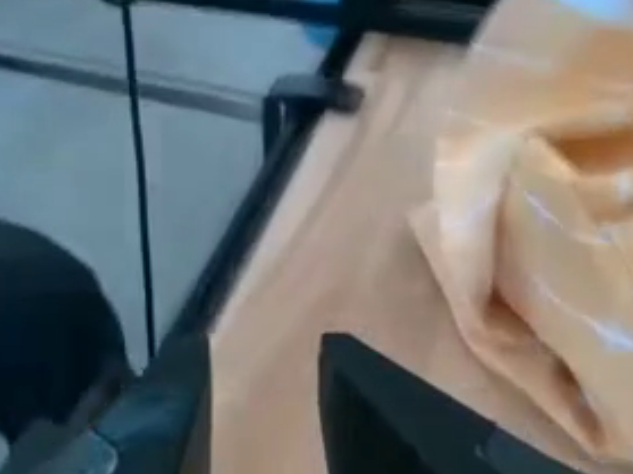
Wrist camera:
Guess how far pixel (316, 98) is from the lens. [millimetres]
Depth: 476 mm.
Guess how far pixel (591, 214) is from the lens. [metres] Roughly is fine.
Estimated at 0.27 m.
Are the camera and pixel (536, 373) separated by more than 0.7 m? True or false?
False.
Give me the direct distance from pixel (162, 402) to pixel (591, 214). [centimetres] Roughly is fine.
Just about 22 cm.
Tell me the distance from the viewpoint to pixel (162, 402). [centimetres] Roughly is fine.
I'd say 8 cm.
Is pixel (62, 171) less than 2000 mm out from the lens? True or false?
True.
